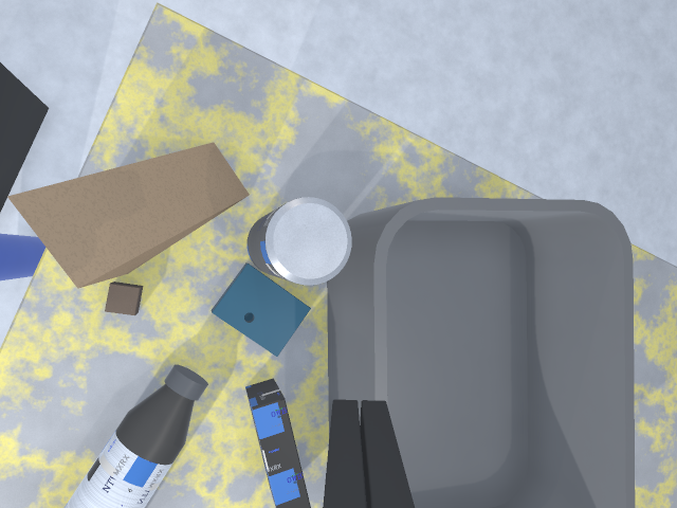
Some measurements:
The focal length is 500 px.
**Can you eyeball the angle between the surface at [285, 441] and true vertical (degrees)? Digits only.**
90

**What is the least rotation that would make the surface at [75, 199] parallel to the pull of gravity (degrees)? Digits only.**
35

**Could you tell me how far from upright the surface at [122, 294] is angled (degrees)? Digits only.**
90

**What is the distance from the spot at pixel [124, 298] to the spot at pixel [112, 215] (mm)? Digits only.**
117

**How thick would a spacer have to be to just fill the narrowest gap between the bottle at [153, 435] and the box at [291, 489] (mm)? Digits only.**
32

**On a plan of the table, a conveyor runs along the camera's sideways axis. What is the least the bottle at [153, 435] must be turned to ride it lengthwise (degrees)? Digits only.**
57

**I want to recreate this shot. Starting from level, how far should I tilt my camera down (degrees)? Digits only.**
75

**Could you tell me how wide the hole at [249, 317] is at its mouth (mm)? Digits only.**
8

